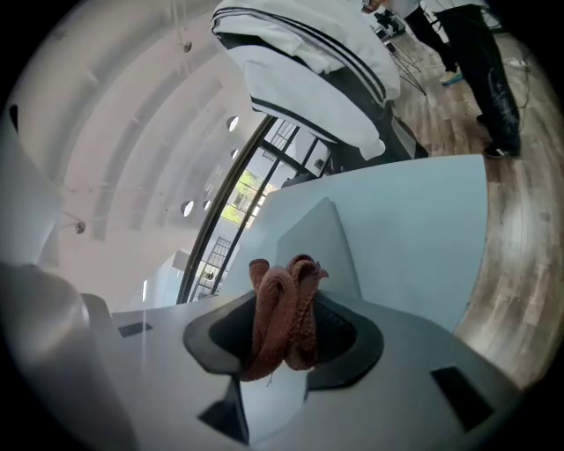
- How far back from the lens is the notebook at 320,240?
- roughly 0.179 m
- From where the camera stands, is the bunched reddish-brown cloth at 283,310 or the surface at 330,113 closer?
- the bunched reddish-brown cloth at 283,310
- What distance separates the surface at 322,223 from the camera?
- roughly 0.189 m
